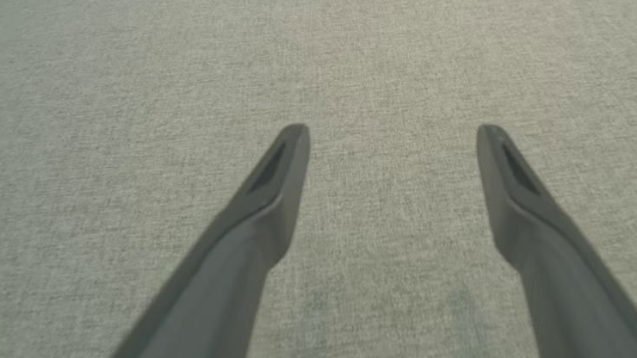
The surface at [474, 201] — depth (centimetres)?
It's roughly 16.1cm from the lens.
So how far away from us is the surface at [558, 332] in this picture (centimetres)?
About 6.3cm from the camera.
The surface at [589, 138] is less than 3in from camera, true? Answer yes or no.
No.
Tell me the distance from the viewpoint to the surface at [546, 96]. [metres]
Estimated at 0.188m.
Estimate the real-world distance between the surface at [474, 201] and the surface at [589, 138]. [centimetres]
6.4cm
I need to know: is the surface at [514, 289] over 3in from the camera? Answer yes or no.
Yes.
